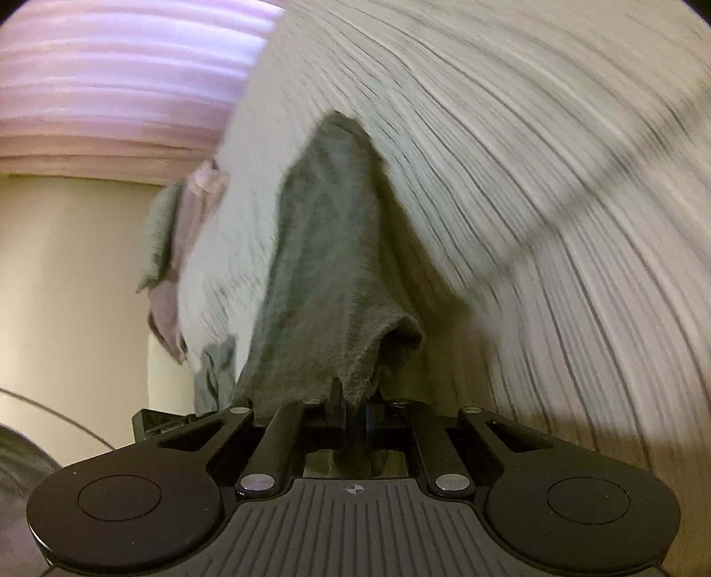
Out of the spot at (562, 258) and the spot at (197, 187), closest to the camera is the spot at (562, 258).
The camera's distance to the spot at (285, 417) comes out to 8.5 cm.
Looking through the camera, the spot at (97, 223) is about 141.9 cm away.
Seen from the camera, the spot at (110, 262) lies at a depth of 143.7 cm.
